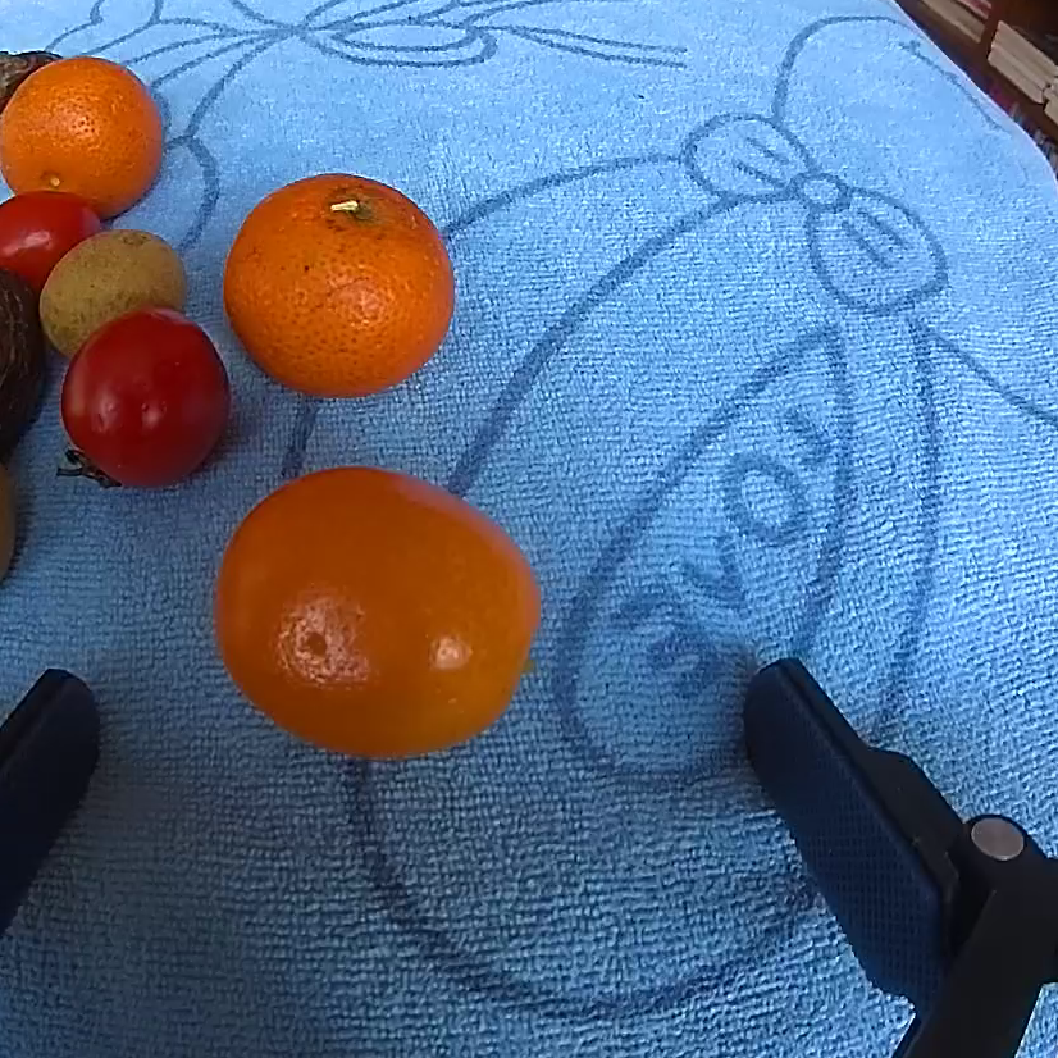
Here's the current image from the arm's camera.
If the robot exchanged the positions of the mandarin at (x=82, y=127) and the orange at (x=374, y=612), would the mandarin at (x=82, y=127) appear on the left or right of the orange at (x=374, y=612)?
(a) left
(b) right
b
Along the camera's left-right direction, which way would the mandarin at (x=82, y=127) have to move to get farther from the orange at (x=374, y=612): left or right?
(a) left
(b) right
a
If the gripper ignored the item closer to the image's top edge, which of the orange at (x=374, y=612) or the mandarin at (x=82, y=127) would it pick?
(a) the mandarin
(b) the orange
b
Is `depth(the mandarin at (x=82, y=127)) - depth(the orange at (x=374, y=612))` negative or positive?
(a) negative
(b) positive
b
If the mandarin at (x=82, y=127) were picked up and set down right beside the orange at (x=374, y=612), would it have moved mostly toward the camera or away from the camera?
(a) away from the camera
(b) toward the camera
b
